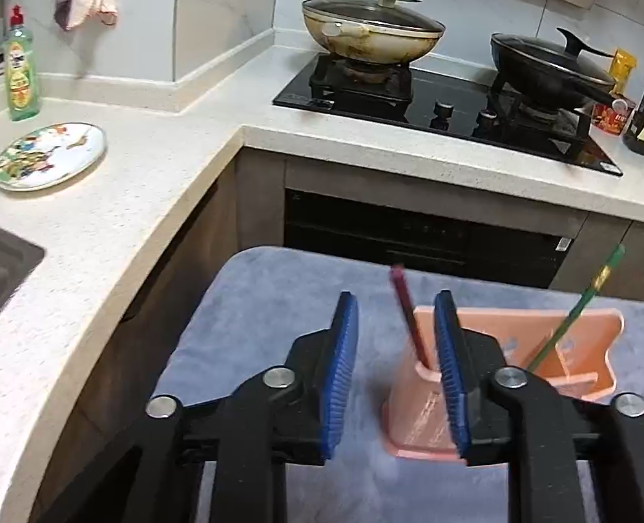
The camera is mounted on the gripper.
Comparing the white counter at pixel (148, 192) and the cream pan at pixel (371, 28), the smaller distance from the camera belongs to the white counter.
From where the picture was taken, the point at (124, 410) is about 42.5 centimetres away.
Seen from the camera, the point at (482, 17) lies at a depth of 90.3 centimetres.
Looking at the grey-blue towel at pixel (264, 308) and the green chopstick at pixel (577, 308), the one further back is the grey-blue towel.
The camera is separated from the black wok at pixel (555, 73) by 63.0 centimetres.
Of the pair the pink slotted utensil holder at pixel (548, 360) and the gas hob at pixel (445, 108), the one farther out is the gas hob.
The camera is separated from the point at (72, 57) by 61.5 centimetres.
